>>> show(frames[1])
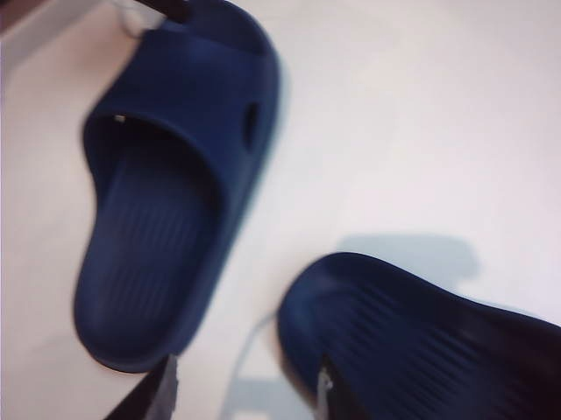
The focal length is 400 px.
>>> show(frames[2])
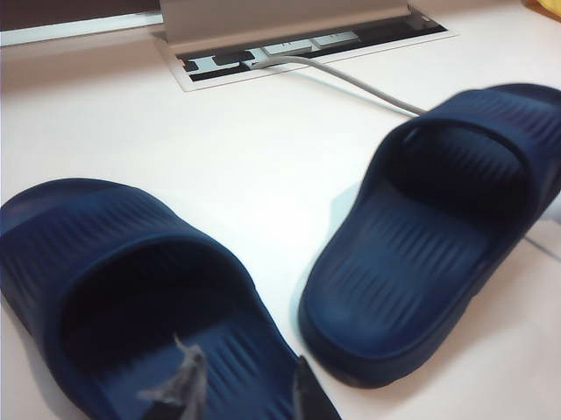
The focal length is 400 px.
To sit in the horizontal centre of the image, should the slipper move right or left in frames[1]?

right

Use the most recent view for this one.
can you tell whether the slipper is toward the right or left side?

right

